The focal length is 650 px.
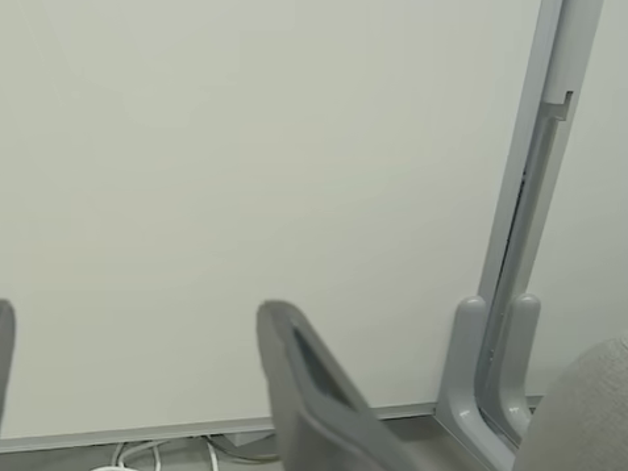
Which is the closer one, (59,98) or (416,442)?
(59,98)

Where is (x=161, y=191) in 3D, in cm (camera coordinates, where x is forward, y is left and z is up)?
(70.5, 16.7, 5.0)

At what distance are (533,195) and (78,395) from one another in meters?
0.62

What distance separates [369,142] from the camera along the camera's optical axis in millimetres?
777

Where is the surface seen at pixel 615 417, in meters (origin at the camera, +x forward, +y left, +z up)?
(0.575, -0.238, -0.148)

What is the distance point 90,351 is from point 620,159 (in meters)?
0.70

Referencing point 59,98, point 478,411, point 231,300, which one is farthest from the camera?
point 478,411

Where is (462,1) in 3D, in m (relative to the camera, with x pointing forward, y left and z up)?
(0.758, -0.154, 0.250)

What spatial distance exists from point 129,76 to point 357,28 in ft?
0.81

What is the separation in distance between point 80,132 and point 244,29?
200 millimetres

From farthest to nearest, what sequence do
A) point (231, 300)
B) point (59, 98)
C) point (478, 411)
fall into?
point (478, 411) > point (231, 300) > point (59, 98)

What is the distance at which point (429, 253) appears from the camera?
86.0cm

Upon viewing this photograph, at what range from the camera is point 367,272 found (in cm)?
83.8

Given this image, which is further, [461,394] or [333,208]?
[461,394]

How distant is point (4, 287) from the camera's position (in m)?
0.67

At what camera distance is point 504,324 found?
3.090 ft

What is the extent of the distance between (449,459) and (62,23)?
75.8cm

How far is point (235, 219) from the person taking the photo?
74.9cm

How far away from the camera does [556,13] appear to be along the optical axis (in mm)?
805

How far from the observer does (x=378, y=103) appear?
763 mm

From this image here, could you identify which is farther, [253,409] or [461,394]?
[461,394]

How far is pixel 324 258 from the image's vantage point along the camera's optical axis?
80.9 centimetres

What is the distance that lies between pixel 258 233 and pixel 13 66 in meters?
0.33
